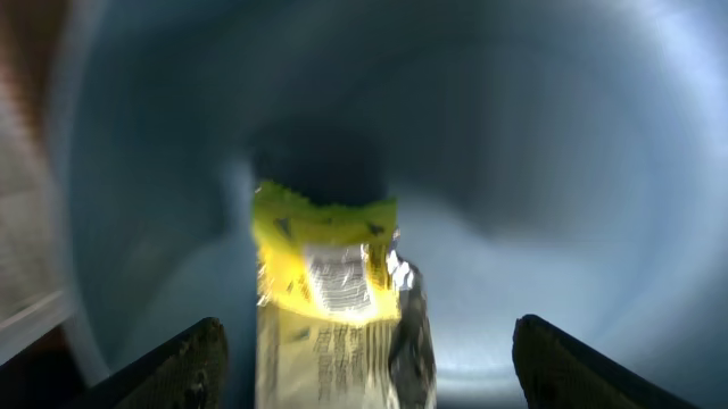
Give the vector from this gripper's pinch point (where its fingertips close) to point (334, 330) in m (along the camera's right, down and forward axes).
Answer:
(-0.009, 0.004, 0.016)

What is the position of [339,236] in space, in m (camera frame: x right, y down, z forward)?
(-0.007, 0.008, 0.099)

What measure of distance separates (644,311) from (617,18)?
0.303 feet

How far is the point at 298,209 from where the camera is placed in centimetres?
10.4

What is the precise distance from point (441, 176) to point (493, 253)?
3.1 cm

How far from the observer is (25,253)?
0.375 feet

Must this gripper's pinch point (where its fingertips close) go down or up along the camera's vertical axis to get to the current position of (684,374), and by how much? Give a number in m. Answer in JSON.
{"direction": "down", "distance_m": 0.025}

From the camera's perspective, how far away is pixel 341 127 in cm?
11.2

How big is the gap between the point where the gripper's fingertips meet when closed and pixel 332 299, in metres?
0.016

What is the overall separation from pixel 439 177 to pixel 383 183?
17 mm

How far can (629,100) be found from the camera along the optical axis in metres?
0.105

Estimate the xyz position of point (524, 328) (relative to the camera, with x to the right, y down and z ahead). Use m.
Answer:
(0.036, 0.028, 0.084)

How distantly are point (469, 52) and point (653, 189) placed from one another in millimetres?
70

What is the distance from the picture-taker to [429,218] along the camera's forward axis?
0.389 feet

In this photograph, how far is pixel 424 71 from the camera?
107mm

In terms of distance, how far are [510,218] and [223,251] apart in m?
0.094

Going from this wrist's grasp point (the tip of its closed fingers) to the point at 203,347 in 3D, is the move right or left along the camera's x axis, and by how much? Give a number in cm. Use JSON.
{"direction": "left", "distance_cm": 3.7}

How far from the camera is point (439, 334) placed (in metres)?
0.129

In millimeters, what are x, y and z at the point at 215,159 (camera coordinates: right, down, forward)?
(-47, -14, 115)

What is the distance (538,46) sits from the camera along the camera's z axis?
0.103 m

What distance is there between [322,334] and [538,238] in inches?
2.93

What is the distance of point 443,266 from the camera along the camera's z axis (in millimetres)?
122
